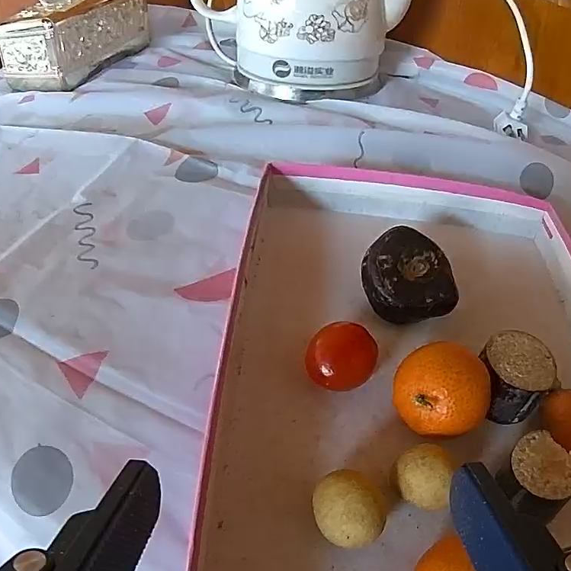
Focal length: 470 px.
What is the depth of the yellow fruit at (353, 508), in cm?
16.1
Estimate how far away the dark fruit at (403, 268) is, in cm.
23.5
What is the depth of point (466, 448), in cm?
18.9
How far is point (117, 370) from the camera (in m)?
0.203
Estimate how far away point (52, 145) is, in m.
0.336
